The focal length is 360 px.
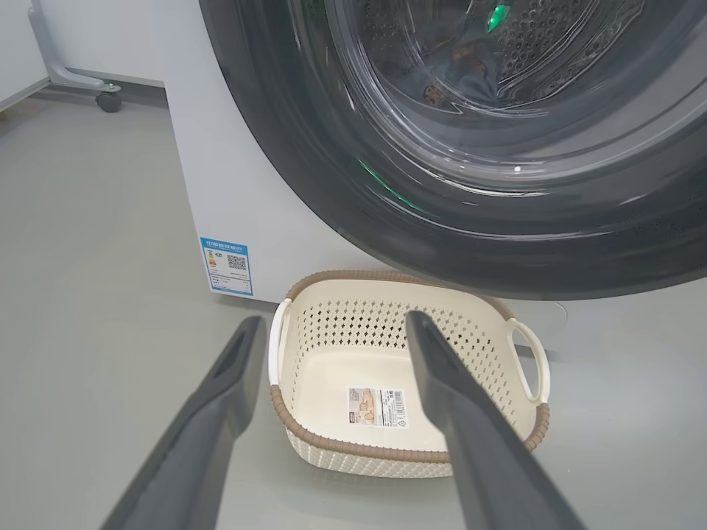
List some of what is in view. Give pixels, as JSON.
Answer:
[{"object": "white washing machine", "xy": [240, 184]}, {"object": "wheeled frame leg", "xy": [107, 99]}, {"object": "blue label", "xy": [227, 266]}, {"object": "basket", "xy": [328, 330]}]

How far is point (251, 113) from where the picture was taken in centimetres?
32.0

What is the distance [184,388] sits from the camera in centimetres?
43.0

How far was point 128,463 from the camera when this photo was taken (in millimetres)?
357

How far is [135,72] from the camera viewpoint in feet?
2.847

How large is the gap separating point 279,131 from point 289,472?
1.237 feet

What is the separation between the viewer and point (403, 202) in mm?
369

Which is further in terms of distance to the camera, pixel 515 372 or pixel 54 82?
pixel 54 82

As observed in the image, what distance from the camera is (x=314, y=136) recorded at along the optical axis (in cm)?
33.5

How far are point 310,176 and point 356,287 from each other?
0.167 metres

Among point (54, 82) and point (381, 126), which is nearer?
point (381, 126)

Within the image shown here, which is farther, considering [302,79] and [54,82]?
[54,82]

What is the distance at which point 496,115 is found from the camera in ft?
1.230

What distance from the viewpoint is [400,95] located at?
1.206 feet

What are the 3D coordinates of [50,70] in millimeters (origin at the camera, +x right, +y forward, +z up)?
(-766, 851, 497)

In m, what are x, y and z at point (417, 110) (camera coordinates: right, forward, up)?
(0.065, 0.375, 0.157)

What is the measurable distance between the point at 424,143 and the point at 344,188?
0.094 m

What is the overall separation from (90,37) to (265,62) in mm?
863
